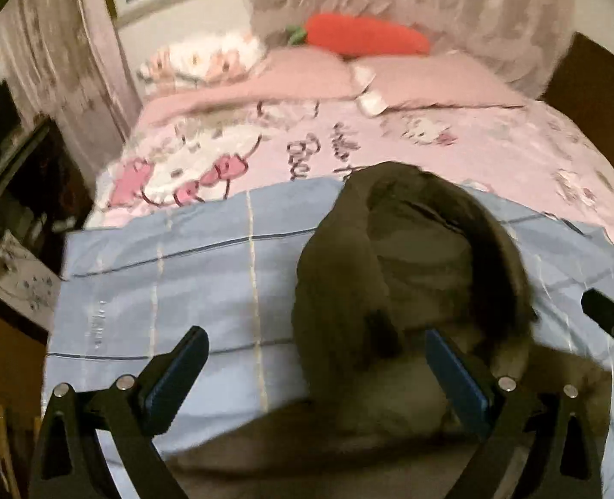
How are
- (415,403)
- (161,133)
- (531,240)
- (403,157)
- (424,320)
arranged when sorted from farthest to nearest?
(161,133)
(403,157)
(531,240)
(424,320)
(415,403)

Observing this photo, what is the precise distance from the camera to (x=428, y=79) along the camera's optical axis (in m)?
0.613

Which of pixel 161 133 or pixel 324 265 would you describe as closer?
pixel 324 265

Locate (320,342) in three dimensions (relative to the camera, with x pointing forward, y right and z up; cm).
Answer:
(22.8, 1.1, -8.3)

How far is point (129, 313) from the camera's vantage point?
1.076 ft

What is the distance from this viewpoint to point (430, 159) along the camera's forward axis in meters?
0.490

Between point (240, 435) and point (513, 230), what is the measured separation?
0.509 m

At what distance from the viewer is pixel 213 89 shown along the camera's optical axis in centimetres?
60.2

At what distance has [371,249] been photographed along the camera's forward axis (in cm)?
22.6

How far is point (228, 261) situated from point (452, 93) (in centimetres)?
78.0

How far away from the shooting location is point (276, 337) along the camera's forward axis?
0.299 m

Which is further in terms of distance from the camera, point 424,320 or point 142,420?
point 424,320

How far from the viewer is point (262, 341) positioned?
0.297 m

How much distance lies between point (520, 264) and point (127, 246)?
0.585 m

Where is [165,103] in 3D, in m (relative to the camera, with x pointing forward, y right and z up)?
(0.615, -0.422, 0.432)

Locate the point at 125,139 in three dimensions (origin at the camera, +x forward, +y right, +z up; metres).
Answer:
(0.934, -0.843, 0.510)

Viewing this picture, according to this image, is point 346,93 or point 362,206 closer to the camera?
point 362,206

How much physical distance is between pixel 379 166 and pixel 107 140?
1.232 meters

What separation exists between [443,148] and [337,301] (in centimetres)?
49.2

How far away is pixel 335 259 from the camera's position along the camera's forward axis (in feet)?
0.764

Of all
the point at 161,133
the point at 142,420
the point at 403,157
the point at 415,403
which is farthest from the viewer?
the point at 161,133

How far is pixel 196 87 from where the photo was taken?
59.9 cm

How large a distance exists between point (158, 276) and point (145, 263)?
0.137ft
